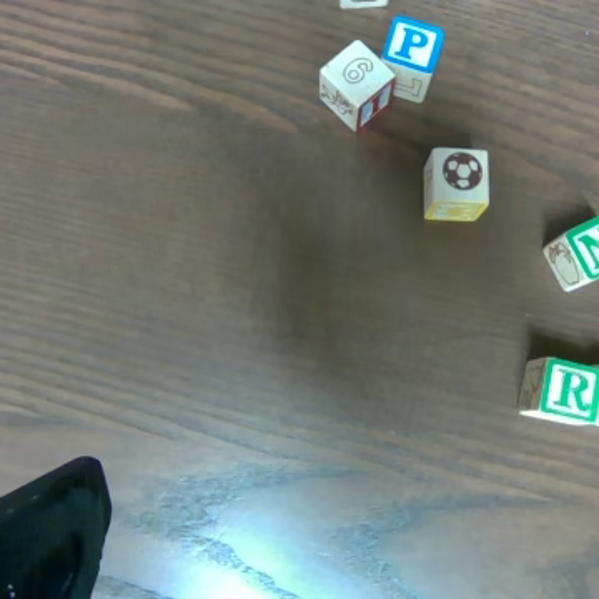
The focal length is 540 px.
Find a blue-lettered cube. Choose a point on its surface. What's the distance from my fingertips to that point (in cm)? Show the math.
Where the fingertips would meet: pixel (364, 491), depth ≈ 9.5 cm
Blue-lettered cube: pixel (416, 39), depth ≈ 29.6 cm
Forward = object depth - fingertip depth = 29.6 - 9.5 = 20.1 cm
Right of the fingertips ≈ 2.7 cm
Down from the fingertips ≈ -17.7 cm
Distance = sqrt(forward^2 + right^2 + down^2) = sqrt(20.1^2 + 2.7^2 + (-17.7)^2) = 26.9 cm
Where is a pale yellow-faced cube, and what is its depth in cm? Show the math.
Location: (456, 167)
Edges: (456, 148), (456, 220)
Span in the image = 220 - 148 = 72 px
True span ≈ 3.8 cm
Distance = focal length * true span / span in the image = 540 * 3.8 / 72 = 28.5 cm
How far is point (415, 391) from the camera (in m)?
0.29
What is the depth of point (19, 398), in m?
0.27
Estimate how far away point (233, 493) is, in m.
0.27
